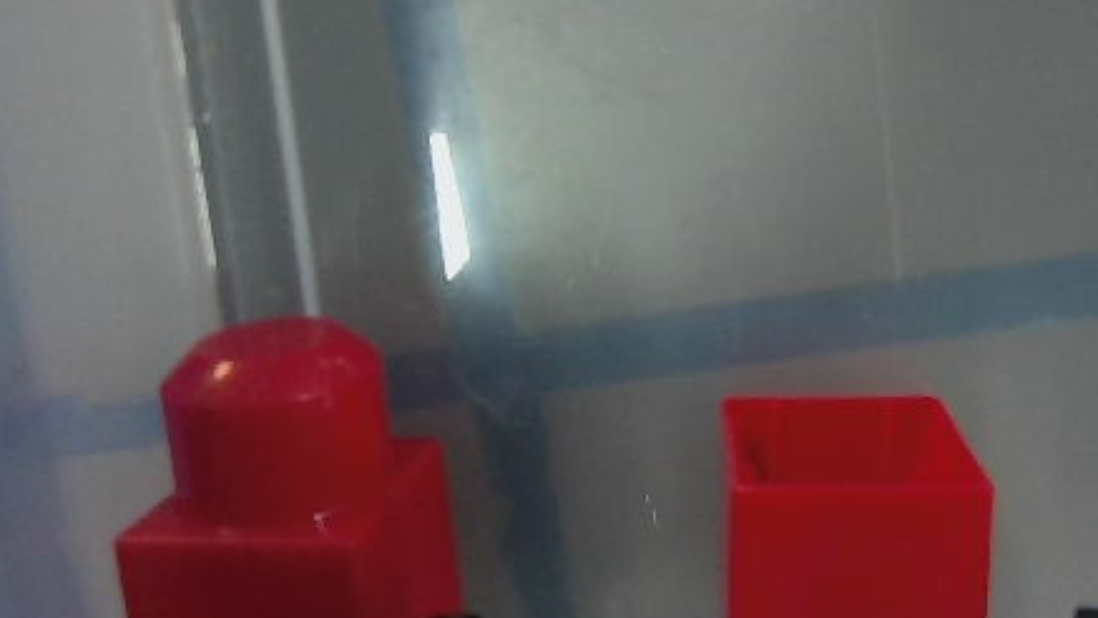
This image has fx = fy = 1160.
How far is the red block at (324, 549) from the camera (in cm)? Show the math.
Physical size ≈ 4.2 cm
Edges: (125, 585), (451, 527)
Apparent size = √((451 - 125)² + (585 - 527)²) = 331 px
Distance from the camera = focal length · physical size / apparent size = 1160 · 4.2 / 331 = 14.7 cm
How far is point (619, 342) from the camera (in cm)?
17.2
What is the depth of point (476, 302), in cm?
17.0
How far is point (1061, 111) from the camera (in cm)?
16.6
